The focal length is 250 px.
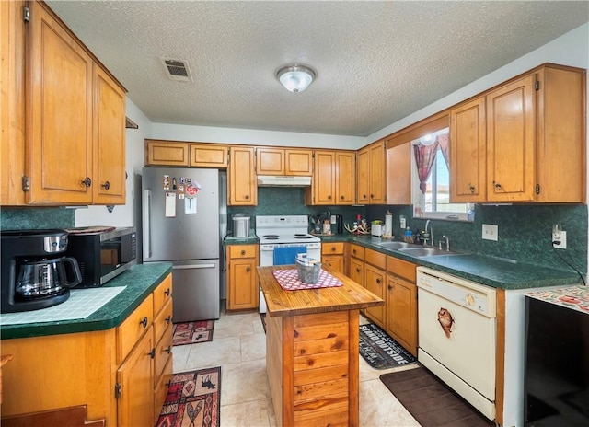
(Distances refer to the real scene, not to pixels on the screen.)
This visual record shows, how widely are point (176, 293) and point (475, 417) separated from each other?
2.89m

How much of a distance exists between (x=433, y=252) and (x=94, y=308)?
2.69 meters

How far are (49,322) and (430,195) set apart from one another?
3.24 metres

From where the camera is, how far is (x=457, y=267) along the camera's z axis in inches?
69.6

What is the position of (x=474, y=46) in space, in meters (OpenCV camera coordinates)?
(1.26, -1.17, 1.75)

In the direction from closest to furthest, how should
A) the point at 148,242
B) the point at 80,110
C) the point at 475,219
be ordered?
1. the point at 80,110
2. the point at 475,219
3. the point at 148,242

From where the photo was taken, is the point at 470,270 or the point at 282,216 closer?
the point at 470,270

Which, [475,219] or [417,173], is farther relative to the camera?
[417,173]

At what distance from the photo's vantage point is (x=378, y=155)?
10.6ft

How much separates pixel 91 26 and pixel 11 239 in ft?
4.66

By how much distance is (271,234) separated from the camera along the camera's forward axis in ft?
12.3

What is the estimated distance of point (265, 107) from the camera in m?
2.81

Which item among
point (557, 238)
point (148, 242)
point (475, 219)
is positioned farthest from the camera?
point (148, 242)

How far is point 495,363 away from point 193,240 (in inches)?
113

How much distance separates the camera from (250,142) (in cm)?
363

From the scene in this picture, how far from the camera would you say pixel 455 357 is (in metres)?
1.74

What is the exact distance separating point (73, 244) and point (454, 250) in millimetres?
2974

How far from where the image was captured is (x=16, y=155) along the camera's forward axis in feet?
2.99

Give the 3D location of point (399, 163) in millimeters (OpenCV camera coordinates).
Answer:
(1309, -623, 3092)

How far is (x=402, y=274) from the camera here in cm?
229

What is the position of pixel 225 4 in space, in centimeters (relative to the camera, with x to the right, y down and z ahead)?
(-39, -116, 138)

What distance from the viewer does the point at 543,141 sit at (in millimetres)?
1485

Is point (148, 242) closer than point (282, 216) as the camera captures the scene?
Yes
